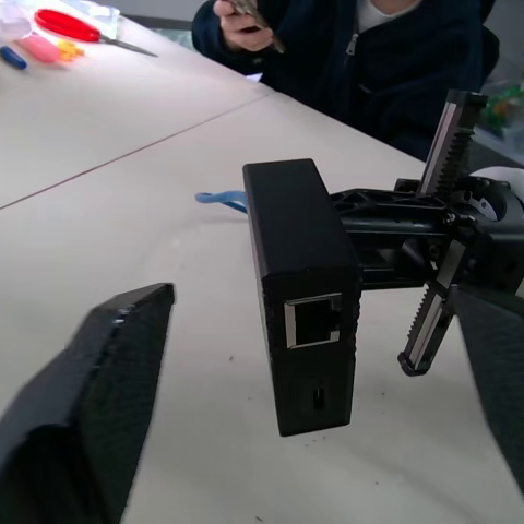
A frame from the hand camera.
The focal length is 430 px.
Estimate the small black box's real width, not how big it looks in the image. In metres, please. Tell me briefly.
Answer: Something like 0.024 m.
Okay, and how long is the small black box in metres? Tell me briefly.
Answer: It's 0.083 m long.
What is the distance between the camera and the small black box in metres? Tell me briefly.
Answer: 0.103 m, roughly.
